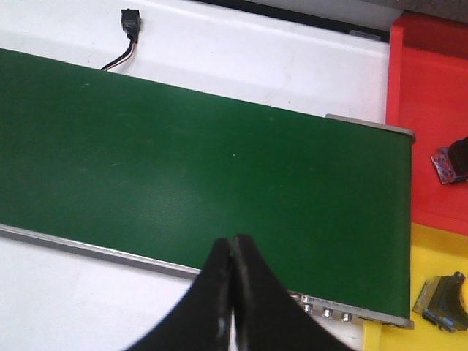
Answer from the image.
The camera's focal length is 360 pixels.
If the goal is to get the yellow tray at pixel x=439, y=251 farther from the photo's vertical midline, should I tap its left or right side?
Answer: left
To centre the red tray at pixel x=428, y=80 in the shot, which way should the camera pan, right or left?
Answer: right
